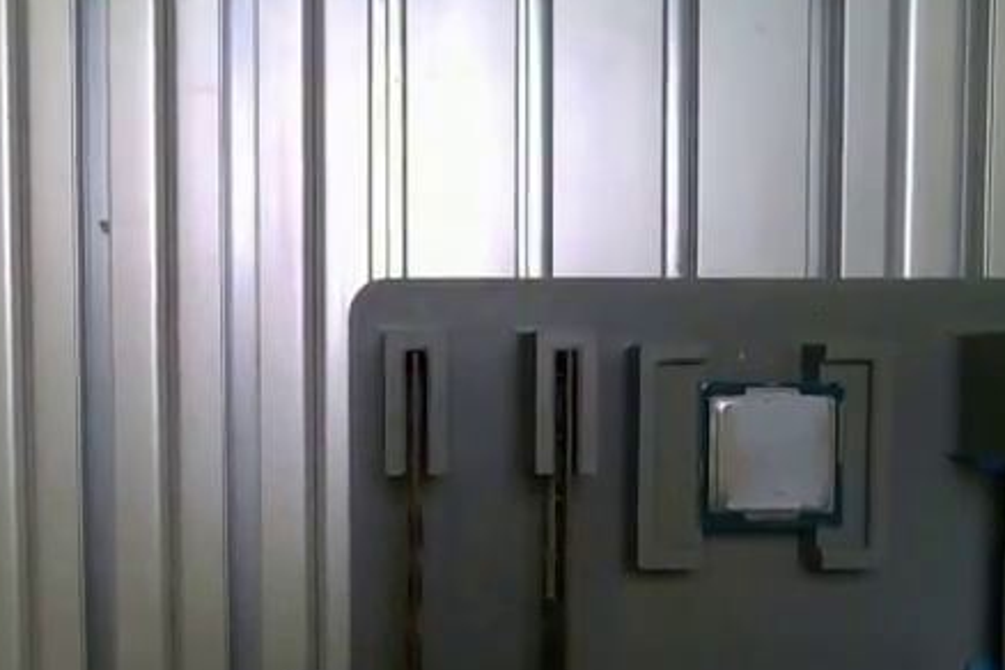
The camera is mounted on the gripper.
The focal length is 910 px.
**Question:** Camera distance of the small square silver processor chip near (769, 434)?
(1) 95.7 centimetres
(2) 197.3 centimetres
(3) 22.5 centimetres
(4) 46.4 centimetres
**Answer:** 3

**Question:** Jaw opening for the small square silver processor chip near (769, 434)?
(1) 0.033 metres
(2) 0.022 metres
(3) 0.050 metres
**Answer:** 1

